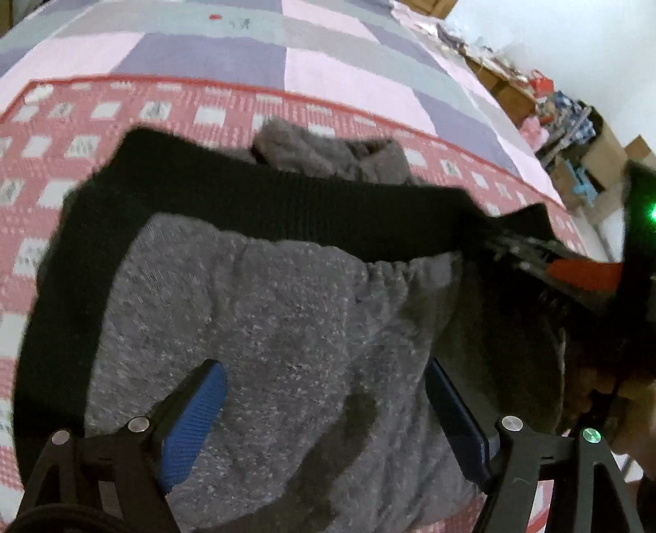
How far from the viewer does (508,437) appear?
0.188ft

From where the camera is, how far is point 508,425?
6.2 cm

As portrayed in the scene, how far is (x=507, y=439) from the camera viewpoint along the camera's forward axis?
5.7cm

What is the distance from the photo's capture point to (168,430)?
0.06m

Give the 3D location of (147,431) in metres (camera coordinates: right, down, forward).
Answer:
(-0.056, 0.050, 0.059)

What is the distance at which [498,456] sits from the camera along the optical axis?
5.5 centimetres

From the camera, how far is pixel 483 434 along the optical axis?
6.2cm

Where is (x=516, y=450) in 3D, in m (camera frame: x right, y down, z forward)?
(0.059, 0.054, 0.050)

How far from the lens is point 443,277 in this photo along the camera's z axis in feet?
0.65

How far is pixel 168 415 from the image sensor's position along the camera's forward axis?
0.223 ft
